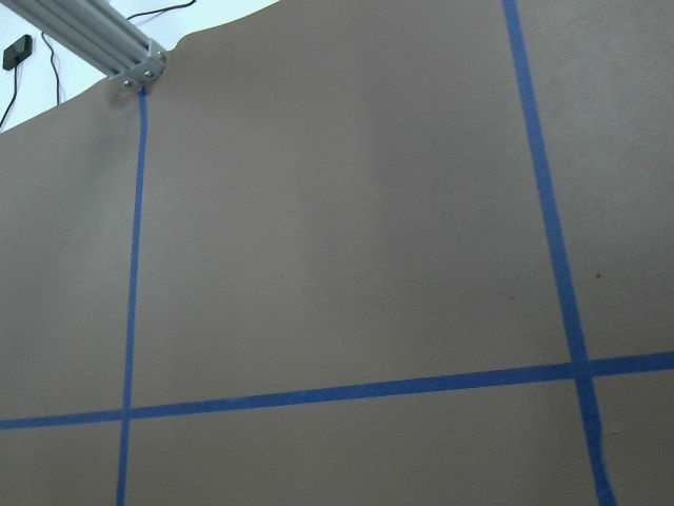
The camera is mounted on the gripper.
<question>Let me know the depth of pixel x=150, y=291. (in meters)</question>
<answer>Roughly 0.488 meters.</answer>
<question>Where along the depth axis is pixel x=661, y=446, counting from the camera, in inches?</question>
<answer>That's 11.0 inches.</answer>
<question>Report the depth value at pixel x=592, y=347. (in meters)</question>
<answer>0.307 meters or so.</answer>
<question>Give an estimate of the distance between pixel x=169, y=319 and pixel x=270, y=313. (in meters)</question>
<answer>Straight line: 0.115 meters.</answer>
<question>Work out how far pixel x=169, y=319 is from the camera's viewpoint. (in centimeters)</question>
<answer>About 46.7 centimeters from the camera.</answer>
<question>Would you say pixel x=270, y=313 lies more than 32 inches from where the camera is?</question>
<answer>No.</answer>
